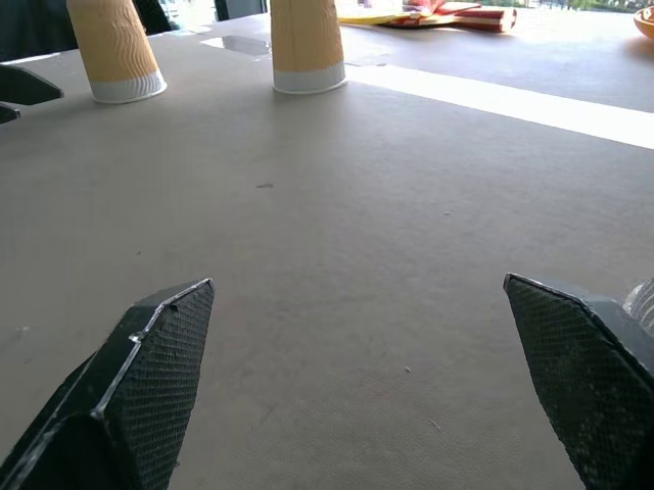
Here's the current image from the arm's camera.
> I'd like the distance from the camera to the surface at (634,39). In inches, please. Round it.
The depth is 17 inches.
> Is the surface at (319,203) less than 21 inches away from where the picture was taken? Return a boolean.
true
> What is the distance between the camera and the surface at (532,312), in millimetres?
Depth: 90 millimetres.
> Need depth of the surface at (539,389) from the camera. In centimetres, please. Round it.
9 centimetres from the camera.
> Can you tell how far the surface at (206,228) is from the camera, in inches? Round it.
I'd say 9 inches.
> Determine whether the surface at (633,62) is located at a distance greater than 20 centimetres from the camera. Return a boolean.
true
